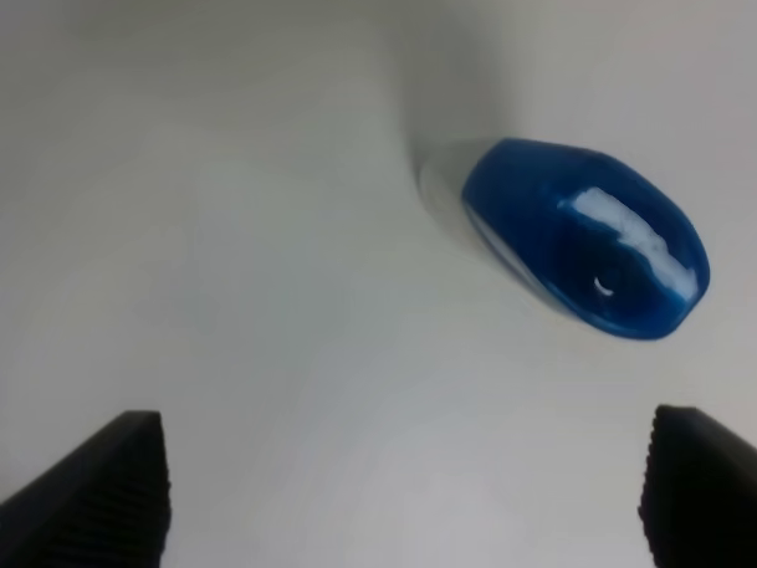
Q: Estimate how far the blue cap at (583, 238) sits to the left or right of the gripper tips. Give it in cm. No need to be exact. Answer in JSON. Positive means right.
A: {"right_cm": 4}
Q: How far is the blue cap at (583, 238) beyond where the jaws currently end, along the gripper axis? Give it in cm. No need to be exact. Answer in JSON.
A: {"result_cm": 6}
